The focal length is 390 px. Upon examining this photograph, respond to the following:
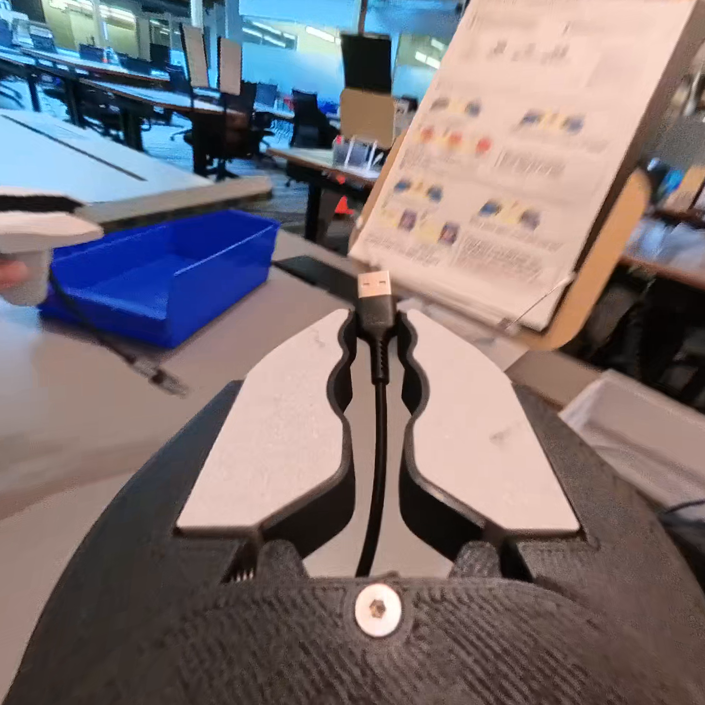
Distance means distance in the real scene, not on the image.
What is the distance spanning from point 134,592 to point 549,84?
2.073 feet

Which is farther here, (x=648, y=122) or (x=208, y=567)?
(x=648, y=122)

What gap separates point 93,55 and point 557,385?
6.368 m

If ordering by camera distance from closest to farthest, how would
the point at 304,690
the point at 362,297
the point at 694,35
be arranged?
the point at 304,690
the point at 362,297
the point at 694,35

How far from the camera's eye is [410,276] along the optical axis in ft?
1.712

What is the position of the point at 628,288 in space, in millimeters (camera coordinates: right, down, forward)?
(1110, -262, 1463)

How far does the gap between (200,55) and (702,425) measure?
327.2 centimetres

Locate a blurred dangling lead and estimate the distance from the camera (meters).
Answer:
[135, 364], 0.431 meters

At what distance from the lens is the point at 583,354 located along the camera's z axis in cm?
218.8

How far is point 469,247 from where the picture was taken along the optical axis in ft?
1.617

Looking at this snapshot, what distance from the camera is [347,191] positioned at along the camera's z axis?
2222 mm

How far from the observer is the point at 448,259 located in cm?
50.3

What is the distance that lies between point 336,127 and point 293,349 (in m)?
4.871

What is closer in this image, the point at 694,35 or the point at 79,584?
the point at 79,584

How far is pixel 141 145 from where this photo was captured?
144.64 inches

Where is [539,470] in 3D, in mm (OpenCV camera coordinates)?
(36, 22, 71)

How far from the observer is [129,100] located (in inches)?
122.65

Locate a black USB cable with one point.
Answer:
(378,427)

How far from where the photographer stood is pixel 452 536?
7.0cm
